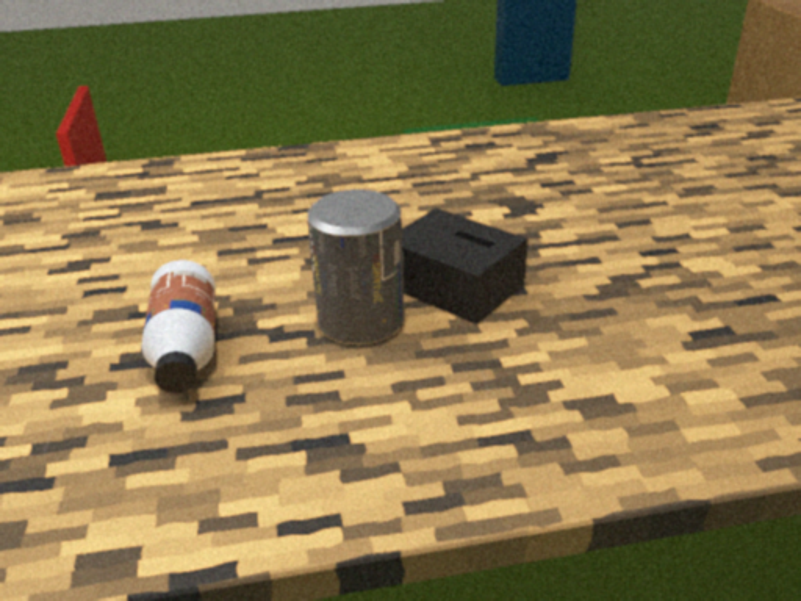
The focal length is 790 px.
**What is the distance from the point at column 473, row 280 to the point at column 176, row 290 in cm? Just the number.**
24

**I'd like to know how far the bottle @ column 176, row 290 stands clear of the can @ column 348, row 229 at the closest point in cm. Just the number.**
8

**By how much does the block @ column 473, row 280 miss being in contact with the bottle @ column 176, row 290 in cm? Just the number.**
15

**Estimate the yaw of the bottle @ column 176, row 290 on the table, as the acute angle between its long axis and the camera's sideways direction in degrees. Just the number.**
80

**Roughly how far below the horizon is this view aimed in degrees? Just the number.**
34

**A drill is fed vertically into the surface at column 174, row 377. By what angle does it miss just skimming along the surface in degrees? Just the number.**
0

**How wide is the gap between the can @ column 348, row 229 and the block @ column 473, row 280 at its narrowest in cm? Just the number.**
2

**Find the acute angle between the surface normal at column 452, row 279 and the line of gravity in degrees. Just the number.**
90

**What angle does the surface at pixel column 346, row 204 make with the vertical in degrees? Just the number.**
90

